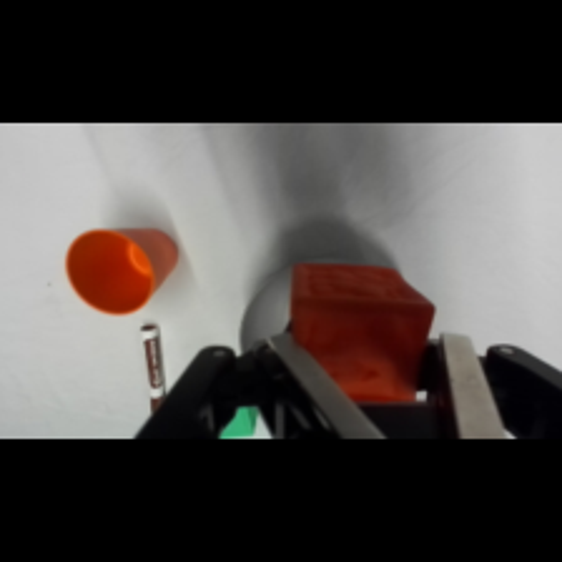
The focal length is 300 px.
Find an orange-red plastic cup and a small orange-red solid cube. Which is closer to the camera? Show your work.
Orange-red plastic cup: at (114, 272), depth: about 31.5 cm
Small orange-red solid cube: at (365, 327), depth: about 11.2 cm
Compare the depths: 11.2 < 31.5
Closer to the camera: small orange-red solid cube
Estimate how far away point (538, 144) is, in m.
0.283
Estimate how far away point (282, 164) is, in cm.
30.3
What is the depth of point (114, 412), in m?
0.409
